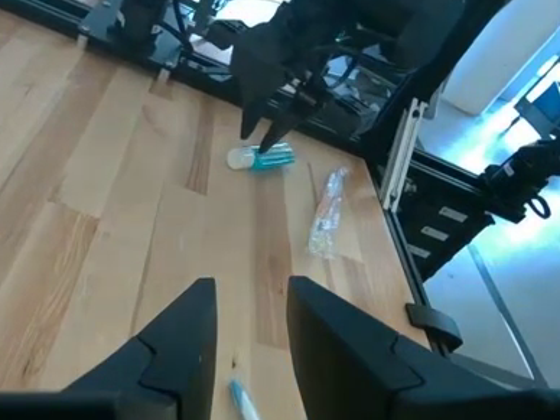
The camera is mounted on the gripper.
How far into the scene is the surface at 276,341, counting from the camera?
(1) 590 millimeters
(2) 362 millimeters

(2)

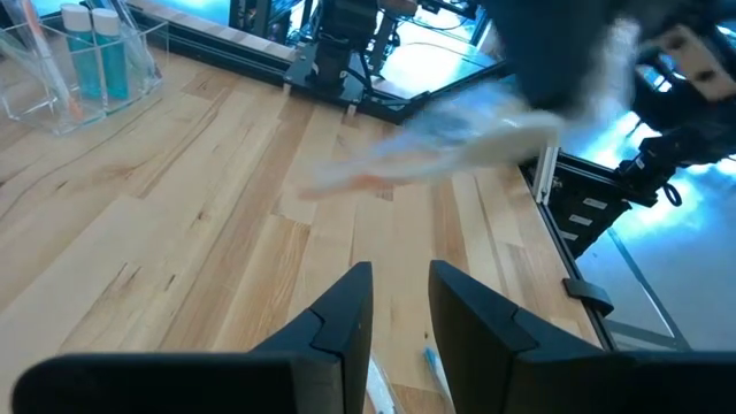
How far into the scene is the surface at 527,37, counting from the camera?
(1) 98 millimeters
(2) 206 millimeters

(1)

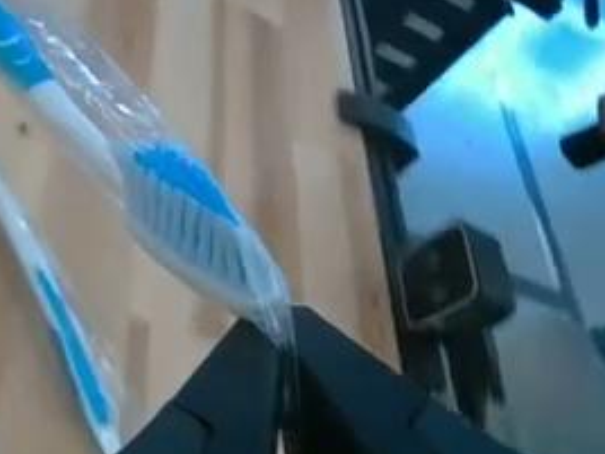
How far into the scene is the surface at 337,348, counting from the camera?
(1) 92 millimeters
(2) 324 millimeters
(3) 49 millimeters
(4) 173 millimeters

(1)

